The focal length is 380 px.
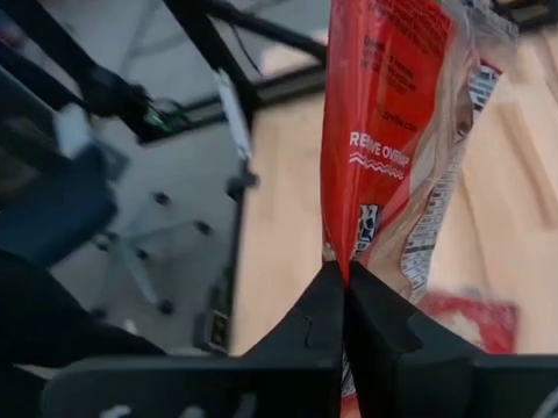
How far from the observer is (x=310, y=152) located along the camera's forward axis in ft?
2.05

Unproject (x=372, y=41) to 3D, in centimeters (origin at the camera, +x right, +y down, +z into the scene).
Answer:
(2.4, -4.4, 9.6)

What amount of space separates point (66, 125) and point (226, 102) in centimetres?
90.9

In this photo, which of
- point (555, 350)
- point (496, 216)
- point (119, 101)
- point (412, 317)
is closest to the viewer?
point (412, 317)

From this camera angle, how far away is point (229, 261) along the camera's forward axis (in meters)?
0.59

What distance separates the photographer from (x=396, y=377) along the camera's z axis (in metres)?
0.06

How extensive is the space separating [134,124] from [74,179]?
79.9 centimetres

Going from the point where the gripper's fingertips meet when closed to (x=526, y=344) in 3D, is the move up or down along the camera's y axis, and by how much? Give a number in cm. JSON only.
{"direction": "down", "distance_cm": 12.0}

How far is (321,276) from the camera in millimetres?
93

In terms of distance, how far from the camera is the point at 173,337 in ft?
5.18

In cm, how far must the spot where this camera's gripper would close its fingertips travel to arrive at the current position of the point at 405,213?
3.5

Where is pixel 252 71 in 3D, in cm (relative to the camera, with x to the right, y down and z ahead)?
(-4.8, -26.3, 72.7)

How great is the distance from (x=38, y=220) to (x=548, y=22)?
1577mm

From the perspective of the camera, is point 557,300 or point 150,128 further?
point 150,128

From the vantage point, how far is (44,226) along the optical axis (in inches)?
54.39

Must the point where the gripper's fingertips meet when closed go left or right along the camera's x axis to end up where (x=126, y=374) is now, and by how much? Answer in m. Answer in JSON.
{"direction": "left", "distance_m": 0.033}

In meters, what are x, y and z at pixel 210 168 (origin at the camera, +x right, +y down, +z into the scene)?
(-0.352, -0.210, 2.017)

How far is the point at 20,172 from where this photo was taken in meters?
1.56

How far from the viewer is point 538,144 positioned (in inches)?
18.07

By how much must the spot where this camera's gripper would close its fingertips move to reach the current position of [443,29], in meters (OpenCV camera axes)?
(0.032, -0.075, 0.006)

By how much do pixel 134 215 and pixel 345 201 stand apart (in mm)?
2142

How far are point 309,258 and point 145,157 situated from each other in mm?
2020

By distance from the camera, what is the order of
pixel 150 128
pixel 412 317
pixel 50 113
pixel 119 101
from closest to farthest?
pixel 412 317 < pixel 119 101 < pixel 150 128 < pixel 50 113

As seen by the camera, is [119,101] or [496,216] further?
[119,101]

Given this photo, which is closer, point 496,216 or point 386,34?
point 386,34

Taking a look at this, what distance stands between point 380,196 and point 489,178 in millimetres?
431

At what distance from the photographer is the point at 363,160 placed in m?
0.10
